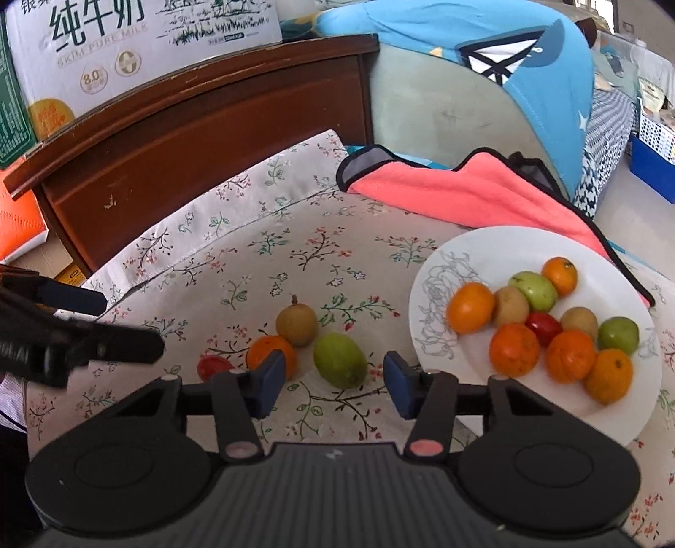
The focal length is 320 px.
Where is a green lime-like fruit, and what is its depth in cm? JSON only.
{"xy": [340, 359], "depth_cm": 16.8}
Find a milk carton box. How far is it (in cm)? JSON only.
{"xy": [139, 55], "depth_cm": 22.1}
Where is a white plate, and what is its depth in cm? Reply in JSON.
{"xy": [464, 253], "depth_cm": 23.2}
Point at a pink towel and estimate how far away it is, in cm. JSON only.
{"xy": [473, 194], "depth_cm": 27.1}
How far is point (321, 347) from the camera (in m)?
0.178
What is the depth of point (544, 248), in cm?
22.6
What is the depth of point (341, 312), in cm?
21.9
